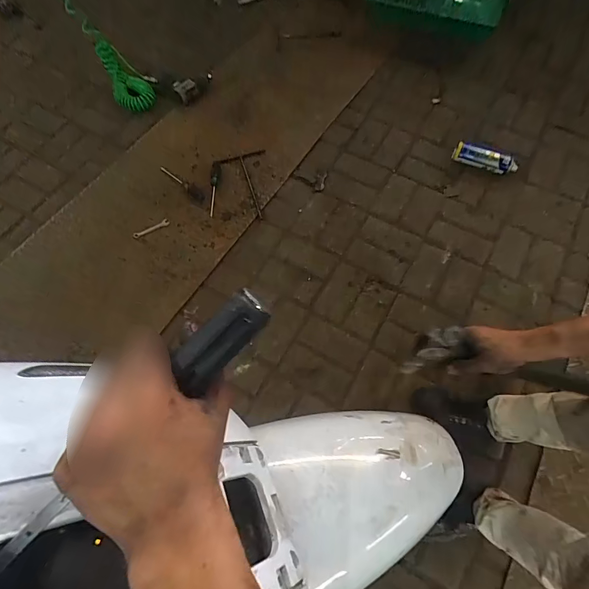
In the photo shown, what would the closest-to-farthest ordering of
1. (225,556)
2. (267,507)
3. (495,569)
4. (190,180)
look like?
(225,556), (267,507), (495,569), (190,180)

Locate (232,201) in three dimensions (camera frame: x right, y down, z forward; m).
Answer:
(-0.228, -0.342, 1.295)

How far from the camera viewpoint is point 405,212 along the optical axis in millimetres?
1201

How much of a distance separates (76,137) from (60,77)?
337mm

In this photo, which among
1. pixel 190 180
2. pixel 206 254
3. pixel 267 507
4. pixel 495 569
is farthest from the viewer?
pixel 190 180

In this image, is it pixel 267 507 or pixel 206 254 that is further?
pixel 206 254

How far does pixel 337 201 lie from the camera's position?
1.24 metres

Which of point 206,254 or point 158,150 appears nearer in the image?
point 206,254

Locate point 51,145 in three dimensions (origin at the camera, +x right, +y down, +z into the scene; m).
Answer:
(-1.003, -0.614, 1.447)

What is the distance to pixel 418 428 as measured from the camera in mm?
480

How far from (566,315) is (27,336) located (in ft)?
5.49

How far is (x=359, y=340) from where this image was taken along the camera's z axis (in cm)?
106.8

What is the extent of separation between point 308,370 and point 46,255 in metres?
0.95

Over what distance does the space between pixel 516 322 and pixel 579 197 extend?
1.704 feet

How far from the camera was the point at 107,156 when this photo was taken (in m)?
1.48

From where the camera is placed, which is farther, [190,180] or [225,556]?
[190,180]

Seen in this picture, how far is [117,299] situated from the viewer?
117.9cm

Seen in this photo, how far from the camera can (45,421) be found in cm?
25.5

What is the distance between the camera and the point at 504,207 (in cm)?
119.1

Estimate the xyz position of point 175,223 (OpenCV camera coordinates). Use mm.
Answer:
(-417, -249, 1227)

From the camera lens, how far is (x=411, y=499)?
0.42 m

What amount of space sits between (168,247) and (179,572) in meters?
1.11

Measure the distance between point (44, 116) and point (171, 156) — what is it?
58.5 centimetres
